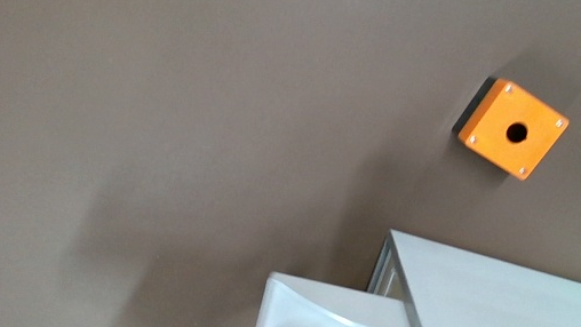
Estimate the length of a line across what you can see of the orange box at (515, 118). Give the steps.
True span: about 7.2 cm
Opposite edges: (488, 159), (531, 95)
Apparent span = sqrt((531 - 488)^2 + (159 - 95)^2) = 77 px
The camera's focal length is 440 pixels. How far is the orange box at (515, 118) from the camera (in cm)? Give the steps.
Depth = focal length * true span / apparent span = 440 * 7.2 / 77 = 41.1 cm
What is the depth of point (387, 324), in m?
0.361
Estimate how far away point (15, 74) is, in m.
0.487
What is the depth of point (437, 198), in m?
0.530
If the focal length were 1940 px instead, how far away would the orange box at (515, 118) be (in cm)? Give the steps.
Depth = focal length * true span / apparent span = 1940 * 7.2 / 77 = 181.4 cm
